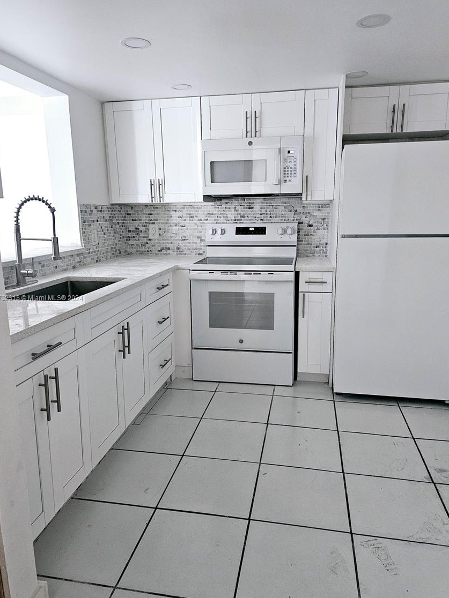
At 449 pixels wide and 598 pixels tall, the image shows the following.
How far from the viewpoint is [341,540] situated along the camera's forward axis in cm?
171

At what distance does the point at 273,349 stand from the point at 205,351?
512 millimetres

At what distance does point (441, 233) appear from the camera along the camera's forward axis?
2603 millimetres

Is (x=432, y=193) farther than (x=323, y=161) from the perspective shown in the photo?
No

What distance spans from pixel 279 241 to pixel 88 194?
153 centimetres

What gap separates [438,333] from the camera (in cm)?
273

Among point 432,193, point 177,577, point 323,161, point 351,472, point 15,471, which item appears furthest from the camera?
point 323,161

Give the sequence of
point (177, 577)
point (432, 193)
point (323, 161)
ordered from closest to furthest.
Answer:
point (177, 577), point (432, 193), point (323, 161)

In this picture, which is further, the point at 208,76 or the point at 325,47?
the point at 208,76

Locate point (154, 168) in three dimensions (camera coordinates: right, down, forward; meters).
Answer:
(-0.56, -1.04, 3.43)

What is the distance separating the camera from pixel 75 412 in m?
1.81

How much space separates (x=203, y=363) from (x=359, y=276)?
1317 mm

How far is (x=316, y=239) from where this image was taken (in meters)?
3.56

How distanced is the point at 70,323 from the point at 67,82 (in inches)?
78.0

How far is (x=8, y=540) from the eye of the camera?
4.10 feet

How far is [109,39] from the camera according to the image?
220 centimetres

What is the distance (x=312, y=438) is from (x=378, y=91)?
238 cm

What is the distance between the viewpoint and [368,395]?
303 cm

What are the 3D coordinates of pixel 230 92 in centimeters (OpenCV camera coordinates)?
(5, -153, 316)

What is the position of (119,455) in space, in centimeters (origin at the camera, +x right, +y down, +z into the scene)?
(-57, 85, 233)

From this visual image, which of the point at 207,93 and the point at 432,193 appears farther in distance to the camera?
the point at 207,93

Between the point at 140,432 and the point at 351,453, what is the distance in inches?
47.9

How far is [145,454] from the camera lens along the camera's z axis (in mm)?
2331
